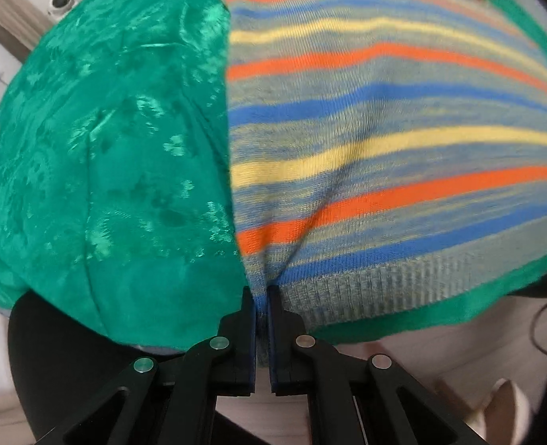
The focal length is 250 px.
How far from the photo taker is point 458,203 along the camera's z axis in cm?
8.4

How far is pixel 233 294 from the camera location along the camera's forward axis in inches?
3.86

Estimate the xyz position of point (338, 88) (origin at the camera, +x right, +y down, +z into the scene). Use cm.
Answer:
(2.8, -5.7, 9.1)

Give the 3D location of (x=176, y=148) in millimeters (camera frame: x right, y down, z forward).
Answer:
(-44, -34, 101)

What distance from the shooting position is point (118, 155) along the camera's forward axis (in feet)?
0.34

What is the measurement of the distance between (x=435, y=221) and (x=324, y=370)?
0.249 feet

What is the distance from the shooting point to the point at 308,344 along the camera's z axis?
67 millimetres

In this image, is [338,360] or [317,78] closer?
[338,360]

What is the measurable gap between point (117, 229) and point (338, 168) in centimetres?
10.5

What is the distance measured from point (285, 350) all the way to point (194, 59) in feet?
0.47

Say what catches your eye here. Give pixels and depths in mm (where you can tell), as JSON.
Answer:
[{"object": "black cable", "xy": [532, 328]}, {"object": "green patterned cloth", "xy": [110, 157], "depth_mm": 104}, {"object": "small striped knit sweater", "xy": [392, 157], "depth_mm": 90}, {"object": "pale shoe", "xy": [500, 412]}]

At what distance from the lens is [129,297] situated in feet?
0.32

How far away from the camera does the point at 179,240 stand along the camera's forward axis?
0.323 ft

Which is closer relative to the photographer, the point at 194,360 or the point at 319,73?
the point at 194,360

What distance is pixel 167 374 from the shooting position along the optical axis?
0.06 metres

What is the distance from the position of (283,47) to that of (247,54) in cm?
1.8

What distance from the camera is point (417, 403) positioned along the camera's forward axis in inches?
1.71

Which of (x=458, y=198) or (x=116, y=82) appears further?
(x=116, y=82)
